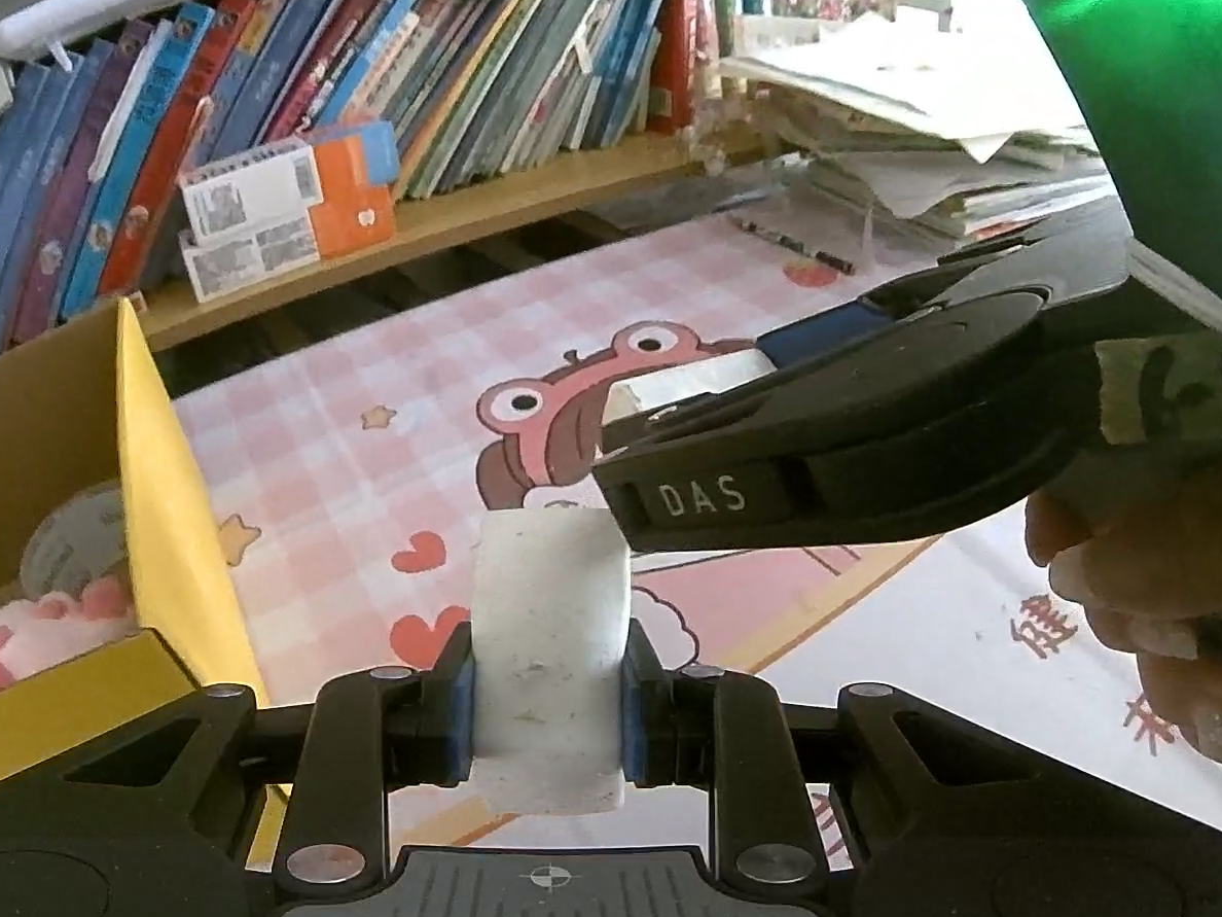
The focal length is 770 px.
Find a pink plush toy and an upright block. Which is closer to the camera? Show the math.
Pink plush toy: at (28, 644), depth ≈ 20.3 cm
Upright block: at (549, 660), depth ≈ 11.9 cm
Depths: 11.9 < 20.3
Closer: upright block
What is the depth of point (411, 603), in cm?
30.4
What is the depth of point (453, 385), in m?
0.42
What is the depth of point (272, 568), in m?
0.33
